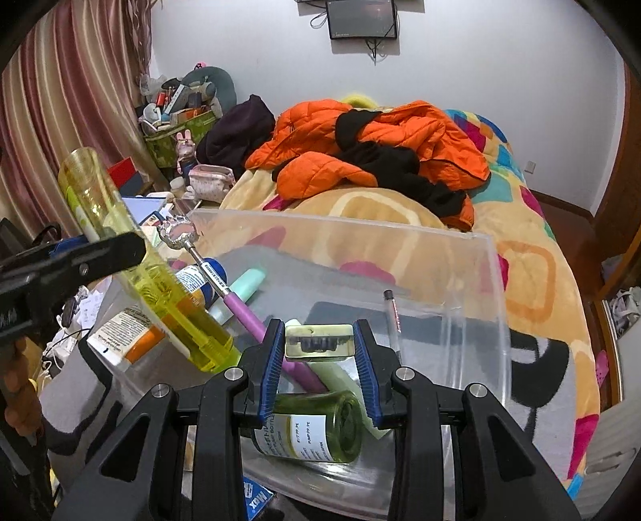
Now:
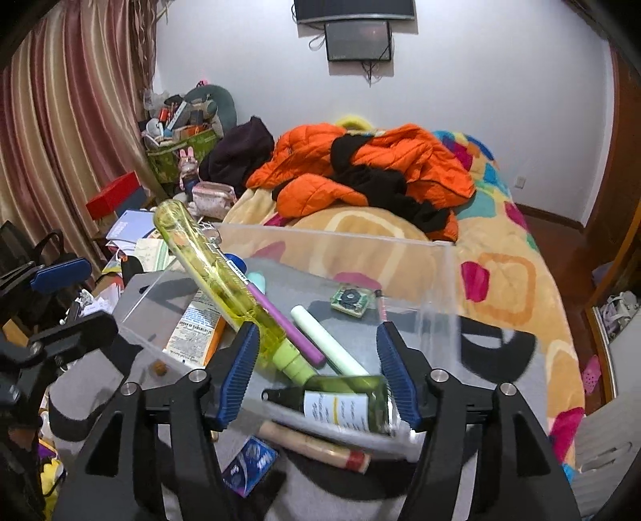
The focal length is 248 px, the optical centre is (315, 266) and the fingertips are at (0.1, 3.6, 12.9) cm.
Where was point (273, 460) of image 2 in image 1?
[268, 499]
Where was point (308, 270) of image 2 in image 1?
[311, 259]
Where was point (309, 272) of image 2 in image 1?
[312, 261]
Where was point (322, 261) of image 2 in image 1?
[326, 249]
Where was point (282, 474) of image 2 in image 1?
[279, 512]
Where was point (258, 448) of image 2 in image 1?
[251, 487]
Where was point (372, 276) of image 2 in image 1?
[383, 266]
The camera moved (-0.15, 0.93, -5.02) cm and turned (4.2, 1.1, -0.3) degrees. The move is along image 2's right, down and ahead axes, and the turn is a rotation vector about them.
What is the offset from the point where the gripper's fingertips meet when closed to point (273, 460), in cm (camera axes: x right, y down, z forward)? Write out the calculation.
In image 1: (268, 499)
Lens distortion: too large to triangulate
Depth by eye ≈ 13.9 cm
Right of the camera ≈ -3.1 cm
Down from the camera ≈ 14.2 cm
From the fingertips = (right, down, depth) - fingertips = (-3.1, 14.2, 13.9) - (0.1, 3.6, 12.9) = (-3.2, 10.6, 1.0) cm
Between the fingers? no
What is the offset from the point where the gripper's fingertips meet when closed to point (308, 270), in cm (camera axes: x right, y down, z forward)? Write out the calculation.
In image 1: (311, 259)
Lens distortion: small
With the camera's turn undone = (311, 259) rotated by (-4.2, -1.1, 0.3) degrees = (306, 277)
Parallax in y = 277 - 270 = 7 px, too small to triangulate
Depth by eye ≈ 25.5 cm
Right of the camera = (x - centre x) · depth / focal length = (308 - 315) · 25.5 / 248 = -0.7 cm
Down from the camera = (y - centre y) · depth / focal length = (270 - 266) · 25.5 / 248 = 0.4 cm
From the fingertips = (right, down, depth) - fingertips = (-0.7, 0.4, 25.5) - (0.1, 3.6, 12.9) = (-0.8, -3.2, 12.6) cm
Between the fingers? no
